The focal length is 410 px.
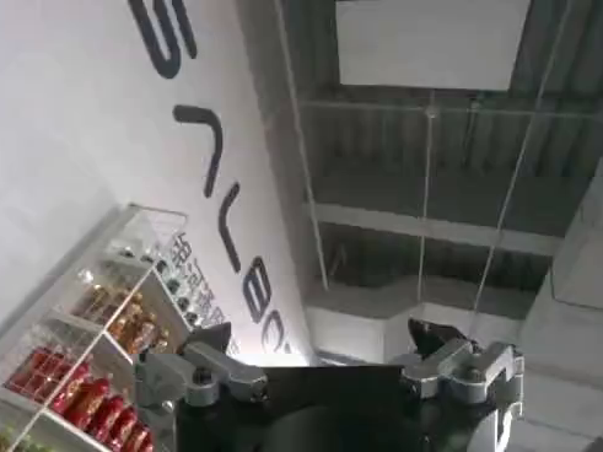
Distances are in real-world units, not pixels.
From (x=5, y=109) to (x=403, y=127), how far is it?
369.0 centimetres

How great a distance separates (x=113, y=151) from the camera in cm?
211.9

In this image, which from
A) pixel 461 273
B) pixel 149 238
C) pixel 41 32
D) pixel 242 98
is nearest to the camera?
pixel 41 32

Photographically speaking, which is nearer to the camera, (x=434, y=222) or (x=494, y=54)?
(x=494, y=54)

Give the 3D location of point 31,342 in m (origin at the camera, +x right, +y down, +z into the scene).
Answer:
(-1.138, 0.488, 1.695)

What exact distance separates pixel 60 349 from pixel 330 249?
456.0 cm

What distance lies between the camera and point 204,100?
2797 millimetres

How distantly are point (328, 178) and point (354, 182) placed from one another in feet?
1.142

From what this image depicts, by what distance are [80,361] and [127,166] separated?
3.583ft

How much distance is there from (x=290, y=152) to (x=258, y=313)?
1.784 m

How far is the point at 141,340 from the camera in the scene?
204.9cm

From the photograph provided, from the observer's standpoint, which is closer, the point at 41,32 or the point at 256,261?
the point at 41,32

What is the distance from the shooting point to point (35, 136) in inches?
67.03

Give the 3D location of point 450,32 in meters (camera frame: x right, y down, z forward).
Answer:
(0.999, -1.298, 2.733)

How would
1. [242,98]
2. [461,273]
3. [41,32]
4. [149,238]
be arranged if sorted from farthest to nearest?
[461,273]
[242,98]
[149,238]
[41,32]

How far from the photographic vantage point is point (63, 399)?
5.119ft

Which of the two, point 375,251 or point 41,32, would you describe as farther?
point 375,251

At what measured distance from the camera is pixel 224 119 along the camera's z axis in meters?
3.080

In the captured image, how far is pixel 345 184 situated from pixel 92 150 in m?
3.309

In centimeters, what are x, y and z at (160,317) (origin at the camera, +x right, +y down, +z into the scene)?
(-75.8, 49.1, 217.5)

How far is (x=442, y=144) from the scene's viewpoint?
4307mm

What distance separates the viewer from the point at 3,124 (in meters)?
1.577

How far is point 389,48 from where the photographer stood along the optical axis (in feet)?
9.834
